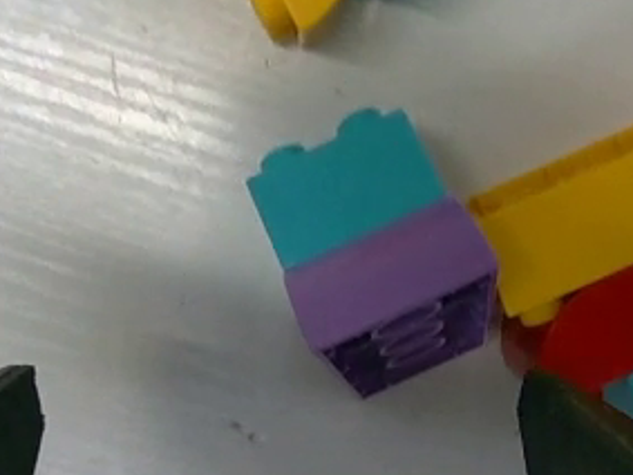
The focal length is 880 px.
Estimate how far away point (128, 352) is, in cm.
19.2
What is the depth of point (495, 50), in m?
0.184
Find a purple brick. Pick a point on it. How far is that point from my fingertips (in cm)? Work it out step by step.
Where the fingertips would meet: pixel (275, 391), depth ≈ 14.9 cm
Purple brick: pixel (392, 305), depth ≈ 13.8 cm
Ahead = object depth - fingertip depth = 13.8 - 14.9 = -1.1 cm
Right of the fingertips ≈ 1.9 cm
Down from the fingertips ≈ -1.5 cm
Distance = √(ahead² + right² + down²) = √((-1.1)² + 1.9² + (-1.5)²) = 2.7 cm
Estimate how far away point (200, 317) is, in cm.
19.1
